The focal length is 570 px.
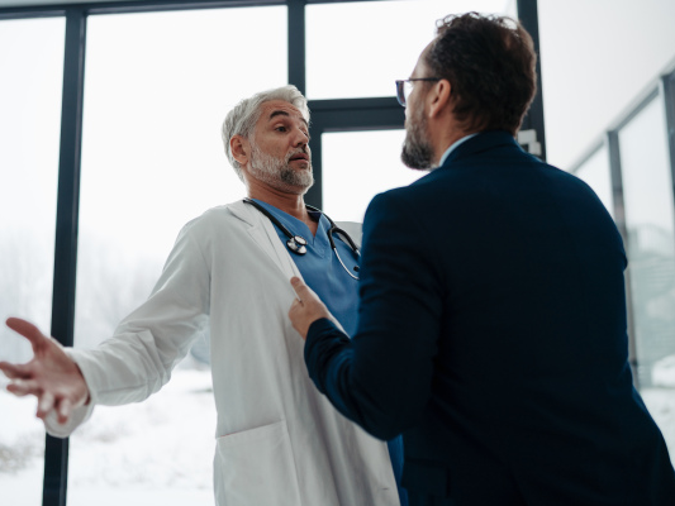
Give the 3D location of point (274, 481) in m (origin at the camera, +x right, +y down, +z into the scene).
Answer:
(-0.13, 0.48, 1.20)

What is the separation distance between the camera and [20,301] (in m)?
2.61

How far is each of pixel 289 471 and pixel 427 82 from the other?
820mm

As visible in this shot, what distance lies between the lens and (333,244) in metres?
1.57

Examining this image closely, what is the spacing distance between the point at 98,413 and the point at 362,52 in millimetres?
2010

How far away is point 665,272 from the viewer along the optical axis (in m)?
2.26

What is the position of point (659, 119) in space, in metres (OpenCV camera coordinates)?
(1.26, -0.52, 2.26)

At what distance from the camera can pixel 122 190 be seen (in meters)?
2.64

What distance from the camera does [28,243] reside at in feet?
8.66

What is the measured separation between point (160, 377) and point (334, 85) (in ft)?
5.58

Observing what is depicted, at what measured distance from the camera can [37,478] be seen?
8.11 feet

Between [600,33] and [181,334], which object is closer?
[181,334]

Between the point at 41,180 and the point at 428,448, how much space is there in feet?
8.03

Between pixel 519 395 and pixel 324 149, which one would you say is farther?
pixel 324 149

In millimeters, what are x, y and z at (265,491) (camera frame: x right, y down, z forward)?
(-150, 497, 1193)

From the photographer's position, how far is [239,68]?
268 centimetres

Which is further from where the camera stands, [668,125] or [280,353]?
[668,125]

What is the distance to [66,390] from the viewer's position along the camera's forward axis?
98cm

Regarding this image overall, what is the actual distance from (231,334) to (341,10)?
1.94 metres

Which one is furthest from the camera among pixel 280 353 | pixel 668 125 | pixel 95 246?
pixel 95 246

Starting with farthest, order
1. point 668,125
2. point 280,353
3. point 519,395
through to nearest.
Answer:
point 668,125, point 280,353, point 519,395

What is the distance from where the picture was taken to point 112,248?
2.61 meters

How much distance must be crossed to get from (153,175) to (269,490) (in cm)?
182
